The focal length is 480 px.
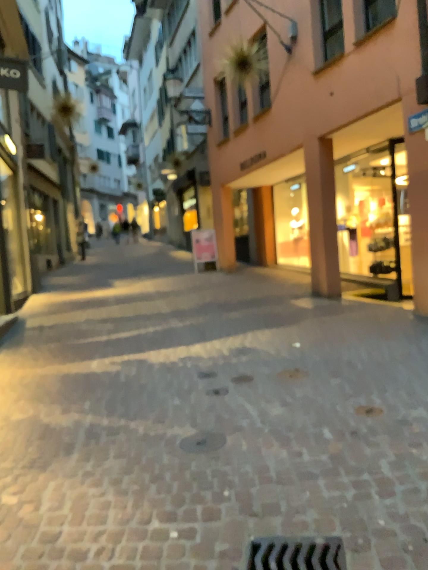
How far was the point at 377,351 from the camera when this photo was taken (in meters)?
4.39

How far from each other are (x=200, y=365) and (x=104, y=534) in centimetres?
241

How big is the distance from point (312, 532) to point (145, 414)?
162 centimetres

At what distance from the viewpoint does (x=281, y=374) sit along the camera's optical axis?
4066 millimetres

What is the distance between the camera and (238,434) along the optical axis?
9.75 ft

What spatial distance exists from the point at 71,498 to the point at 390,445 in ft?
5.63

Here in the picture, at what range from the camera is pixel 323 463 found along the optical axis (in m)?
2.56

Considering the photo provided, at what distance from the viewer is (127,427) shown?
3143 mm

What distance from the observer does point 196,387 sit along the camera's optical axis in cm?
385

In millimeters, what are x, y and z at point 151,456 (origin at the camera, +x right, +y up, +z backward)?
(-348, -1009, -2732)

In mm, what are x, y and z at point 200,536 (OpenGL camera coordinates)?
(-52, -1089, -2033)

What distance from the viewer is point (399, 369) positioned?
3906 mm

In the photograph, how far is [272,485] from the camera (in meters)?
2.38

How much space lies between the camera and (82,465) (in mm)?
2664

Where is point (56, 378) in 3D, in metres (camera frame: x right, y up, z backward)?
(-1.40, -0.89, -4.27)

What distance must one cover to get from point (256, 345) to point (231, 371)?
79cm
